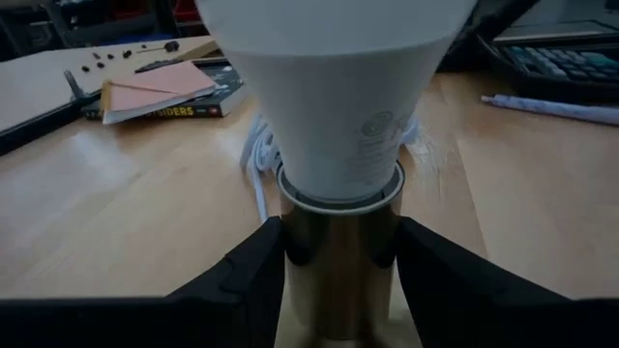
As viewed by the camera, the book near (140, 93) sits, relative to the gripper fingers, on the left.
If the robot picked up the book, it would carry it to the lightbulb by moving it to the right in the frame.
toward the book, the camera-relative depth direction for the lightbulb: farther
